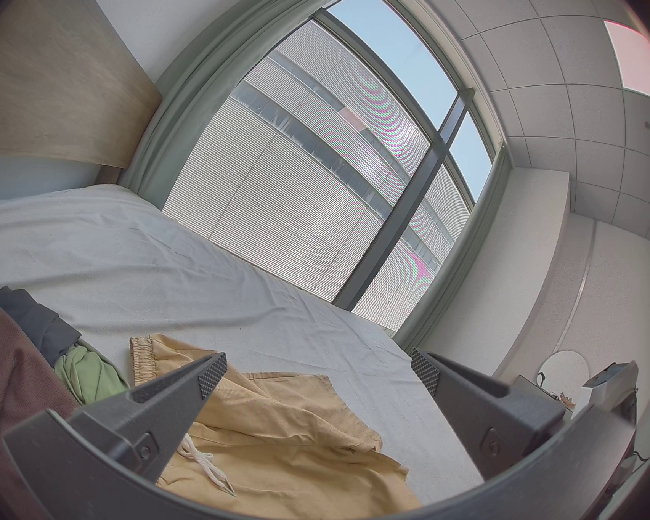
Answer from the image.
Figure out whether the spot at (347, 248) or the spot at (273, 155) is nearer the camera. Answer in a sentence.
The nearer to the camera, of the spot at (273, 155) and the spot at (347, 248), is the spot at (273, 155).
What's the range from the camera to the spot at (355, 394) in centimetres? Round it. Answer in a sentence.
From the lens, the spot at (355, 394) is about 49 cm away.
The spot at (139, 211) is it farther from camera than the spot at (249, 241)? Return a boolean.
False
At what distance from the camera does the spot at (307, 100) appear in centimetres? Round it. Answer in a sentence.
The camera sees the spot at (307, 100) at a depth of 99 cm.
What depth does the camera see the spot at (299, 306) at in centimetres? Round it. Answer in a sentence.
In this image, the depth of the spot at (299, 306) is roughly 89 cm.
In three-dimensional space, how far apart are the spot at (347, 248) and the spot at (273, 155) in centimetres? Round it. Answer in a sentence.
The distance from the spot at (347, 248) to the spot at (273, 155) is 81 cm.
